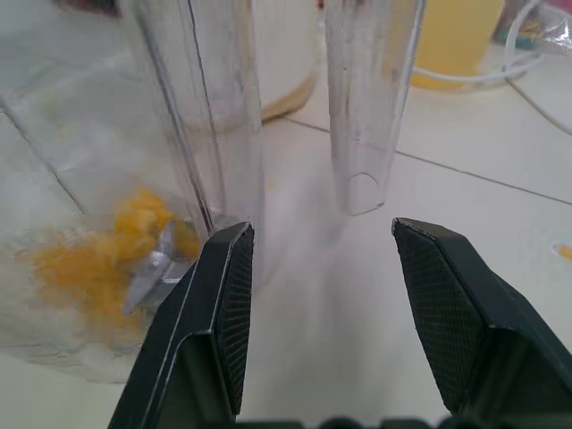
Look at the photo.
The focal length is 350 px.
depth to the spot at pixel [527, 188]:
24 centimetres
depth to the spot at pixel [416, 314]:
9 centimetres
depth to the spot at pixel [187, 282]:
7 centimetres
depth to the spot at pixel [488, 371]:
6 centimetres
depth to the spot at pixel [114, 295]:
18 centimetres
